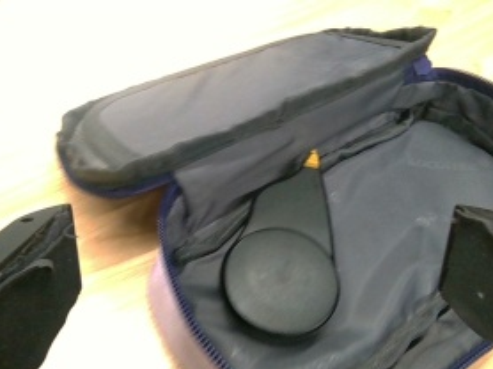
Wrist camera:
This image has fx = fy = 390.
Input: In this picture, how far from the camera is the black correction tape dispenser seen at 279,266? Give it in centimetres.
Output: 16.0 centimetres
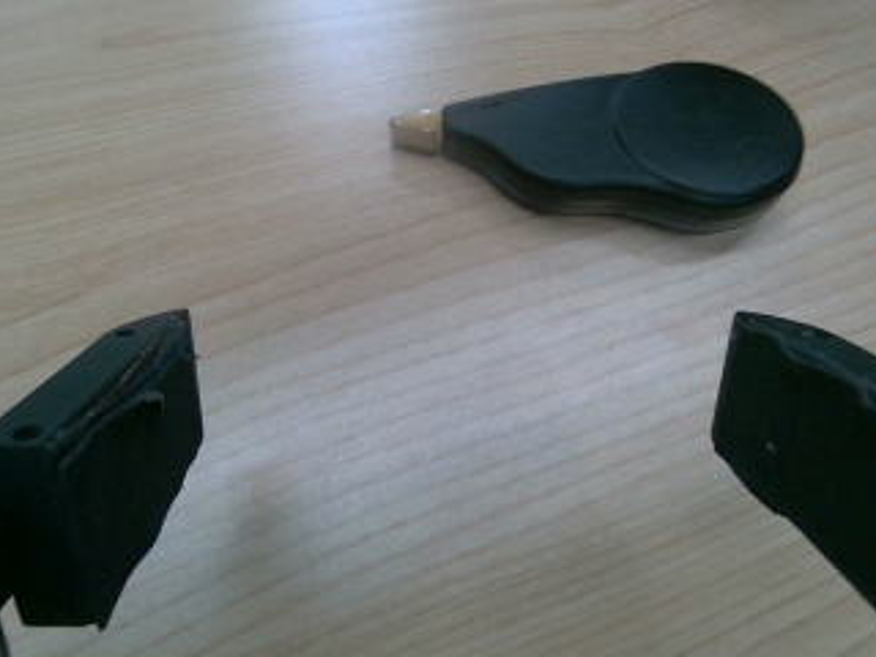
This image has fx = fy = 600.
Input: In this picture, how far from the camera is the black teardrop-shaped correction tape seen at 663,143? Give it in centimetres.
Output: 14.6 centimetres
